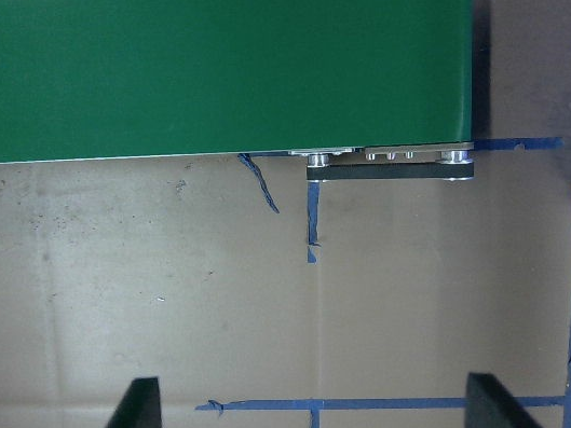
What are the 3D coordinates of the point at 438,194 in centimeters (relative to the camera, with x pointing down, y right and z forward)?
(-1.7, 13.4, 44.2)

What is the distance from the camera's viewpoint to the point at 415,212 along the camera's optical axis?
17.52 inches

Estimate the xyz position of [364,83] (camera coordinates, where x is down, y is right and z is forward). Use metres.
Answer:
(-0.093, 0.056, 0.359)

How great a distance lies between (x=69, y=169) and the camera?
43.7cm

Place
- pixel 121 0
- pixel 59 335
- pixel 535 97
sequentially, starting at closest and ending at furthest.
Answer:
pixel 121 0
pixel 535 97
pixel 59 335

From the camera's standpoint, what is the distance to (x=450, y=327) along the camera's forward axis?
464mm

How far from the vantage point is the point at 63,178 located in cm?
43.8

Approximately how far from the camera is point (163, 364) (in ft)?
1.55

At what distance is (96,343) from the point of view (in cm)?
46.7

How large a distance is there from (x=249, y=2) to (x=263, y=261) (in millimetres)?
218

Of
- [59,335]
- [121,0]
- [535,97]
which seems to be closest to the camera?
[121,0]

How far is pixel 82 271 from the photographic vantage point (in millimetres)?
454

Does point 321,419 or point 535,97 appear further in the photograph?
point 321,419

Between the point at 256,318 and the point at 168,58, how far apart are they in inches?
9.48

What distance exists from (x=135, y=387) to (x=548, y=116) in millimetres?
415

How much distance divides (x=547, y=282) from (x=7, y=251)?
490 millimetres

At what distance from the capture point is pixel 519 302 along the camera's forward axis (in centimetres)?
45.9

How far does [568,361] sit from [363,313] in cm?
19.5

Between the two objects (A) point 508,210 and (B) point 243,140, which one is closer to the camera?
(B) point 243,140

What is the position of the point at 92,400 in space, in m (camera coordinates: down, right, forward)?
(0.179, -0.185, 0.478)

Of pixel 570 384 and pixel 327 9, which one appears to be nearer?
pixel 327 9

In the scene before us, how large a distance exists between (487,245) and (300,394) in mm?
220

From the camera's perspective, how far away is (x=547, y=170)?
17.24 inches
